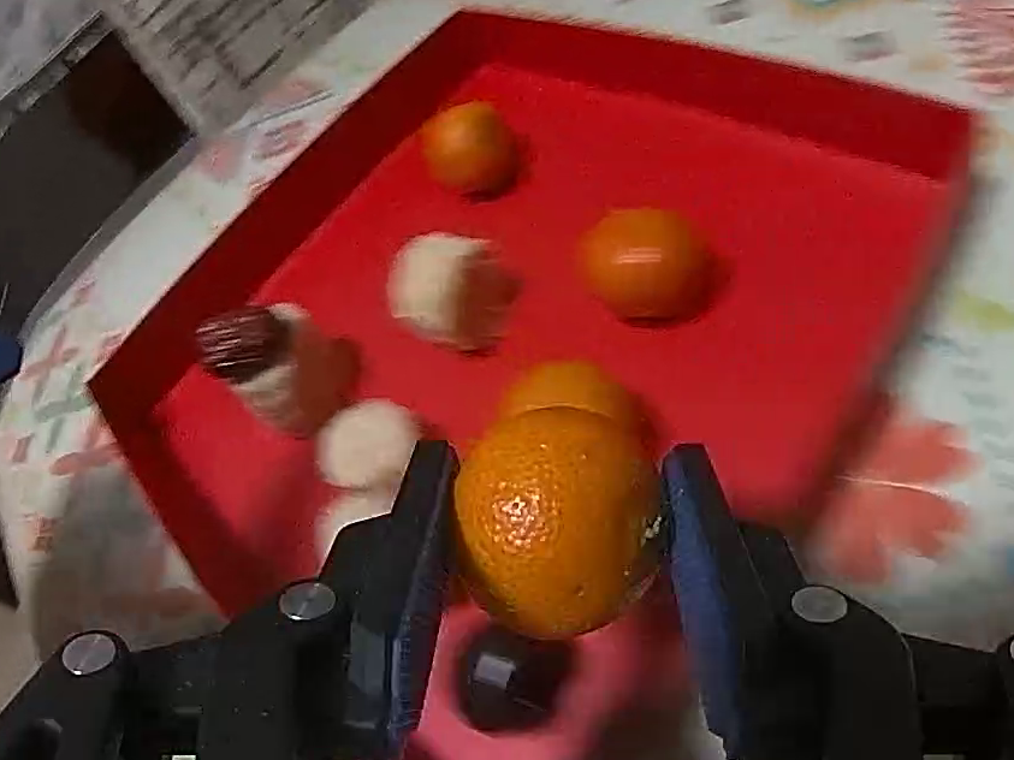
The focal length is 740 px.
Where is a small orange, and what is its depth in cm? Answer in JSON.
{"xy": [561, 522], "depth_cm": 9.7}
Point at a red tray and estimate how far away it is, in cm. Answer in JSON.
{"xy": [820, 185], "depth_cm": 23.1}
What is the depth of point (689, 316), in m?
0.217
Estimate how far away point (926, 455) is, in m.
0.168
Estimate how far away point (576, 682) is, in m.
0.159
